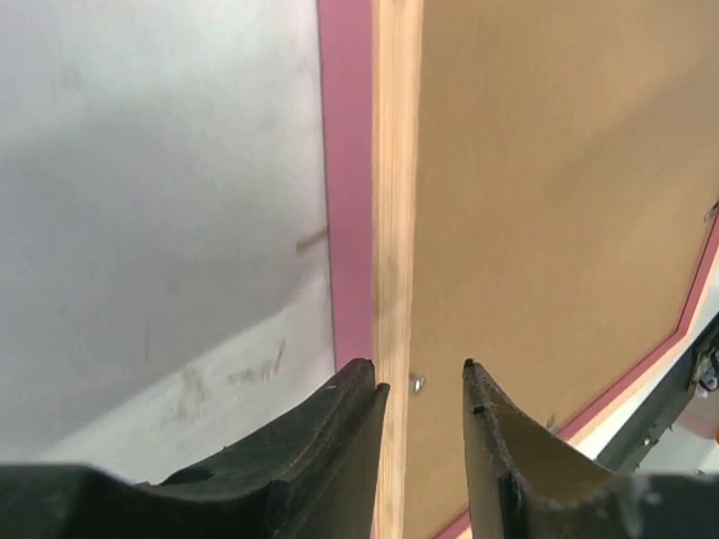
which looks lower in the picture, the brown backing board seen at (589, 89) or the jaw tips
the jaw tips
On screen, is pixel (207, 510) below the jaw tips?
yes
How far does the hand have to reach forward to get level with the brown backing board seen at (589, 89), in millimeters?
125 mm
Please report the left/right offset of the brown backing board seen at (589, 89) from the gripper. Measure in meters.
0.064 m right
